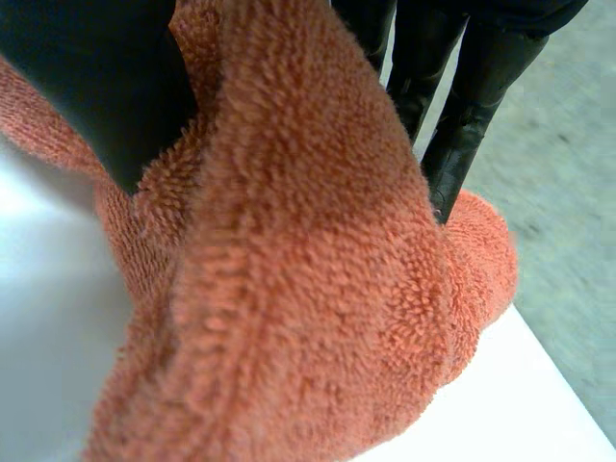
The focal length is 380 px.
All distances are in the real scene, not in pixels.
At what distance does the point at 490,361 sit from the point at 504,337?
8.3 cm

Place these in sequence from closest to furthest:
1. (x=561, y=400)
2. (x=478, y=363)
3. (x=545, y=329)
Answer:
(x=478, y=363) → (x=561, y=400) → (x=545, y=329)

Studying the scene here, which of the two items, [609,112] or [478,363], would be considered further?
[609,112]

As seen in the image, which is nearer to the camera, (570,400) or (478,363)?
(478,363)

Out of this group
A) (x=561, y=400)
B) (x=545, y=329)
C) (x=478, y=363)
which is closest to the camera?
(x=478, y=363)

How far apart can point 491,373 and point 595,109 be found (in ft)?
1.158

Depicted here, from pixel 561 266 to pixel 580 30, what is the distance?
28.9 centimetres

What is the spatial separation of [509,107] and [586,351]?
324 millimetres

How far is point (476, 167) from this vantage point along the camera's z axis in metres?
0.530

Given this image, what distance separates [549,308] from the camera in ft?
1.581

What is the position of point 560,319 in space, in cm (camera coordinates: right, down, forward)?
(32.3, 11.5, 47.4)

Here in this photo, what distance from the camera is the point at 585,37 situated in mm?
454

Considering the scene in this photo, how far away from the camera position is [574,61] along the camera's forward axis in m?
0.461

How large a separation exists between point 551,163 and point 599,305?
0.182 meters

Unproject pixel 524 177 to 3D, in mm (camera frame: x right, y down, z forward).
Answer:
(289, -66, 496)

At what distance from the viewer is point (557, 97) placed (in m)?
0.472

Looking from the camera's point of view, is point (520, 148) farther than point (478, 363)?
Yes

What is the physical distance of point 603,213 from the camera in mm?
447

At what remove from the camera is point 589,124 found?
453mm

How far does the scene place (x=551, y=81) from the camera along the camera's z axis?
1.560 feet

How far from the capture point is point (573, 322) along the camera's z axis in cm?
46.7

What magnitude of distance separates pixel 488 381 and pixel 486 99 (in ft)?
0.869

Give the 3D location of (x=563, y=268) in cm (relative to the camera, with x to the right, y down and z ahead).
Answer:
(32.5, 5.0, 47.2)
